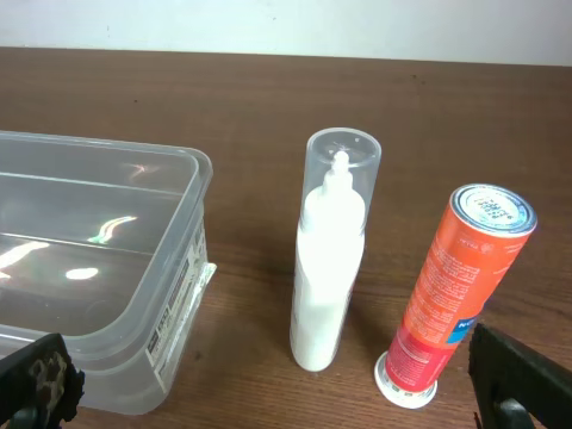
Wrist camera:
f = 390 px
Q: Range to point (194, 298)? Give it in cm.
A: 25.2 cm
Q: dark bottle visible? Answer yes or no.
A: No
